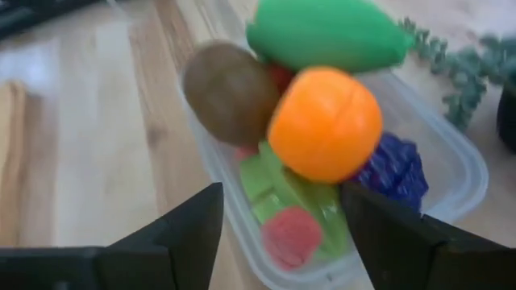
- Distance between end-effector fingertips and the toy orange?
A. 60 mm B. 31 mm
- B. 31 mm
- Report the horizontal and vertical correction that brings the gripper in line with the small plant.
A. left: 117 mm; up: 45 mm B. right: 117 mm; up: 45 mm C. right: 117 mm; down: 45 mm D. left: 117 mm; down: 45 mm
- B. right: 117 mm; up: 45 mm
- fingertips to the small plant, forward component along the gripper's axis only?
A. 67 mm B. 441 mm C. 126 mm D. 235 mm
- A. 67 mm
